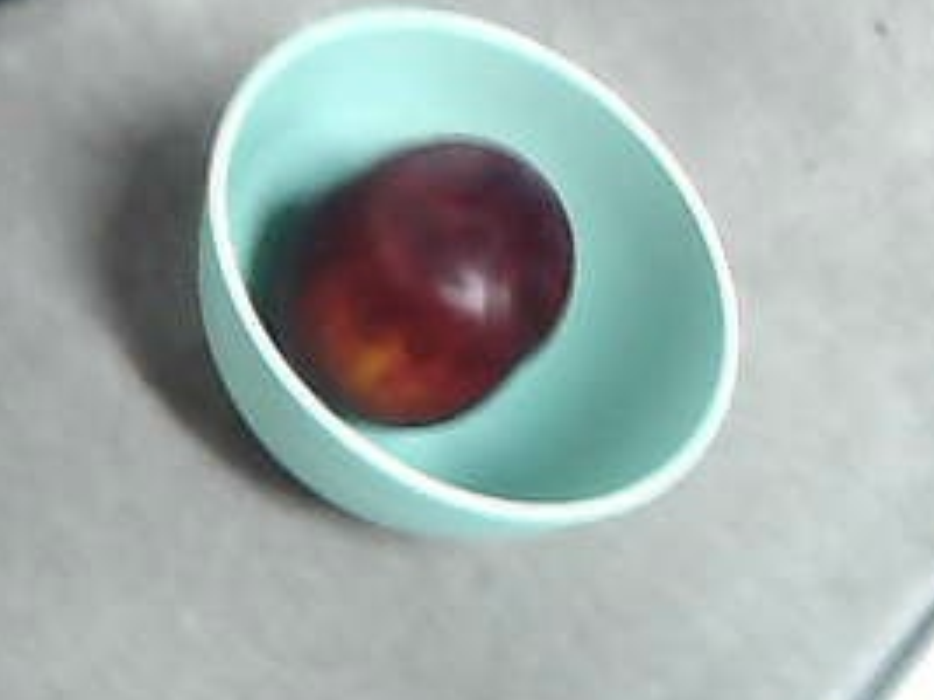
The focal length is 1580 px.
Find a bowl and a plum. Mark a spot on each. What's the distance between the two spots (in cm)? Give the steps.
Bowl: pixel (634, 449), depth ~ 34.1 cm
Plum: pixel (435, 278), depth ~ 32.3 cm
Offset in the image plane ~ 5.5 cm
Depth offset = 34.1 - 32.3 = 1.8 cm
Total distance = sqrt(offset in the image plane**2 + depth offset**2) = sqrt(5.5**2 + 1.8**2) = 5.8 cm
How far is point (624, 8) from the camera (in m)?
0.462
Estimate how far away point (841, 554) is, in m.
0.408
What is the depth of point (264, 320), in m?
0.360
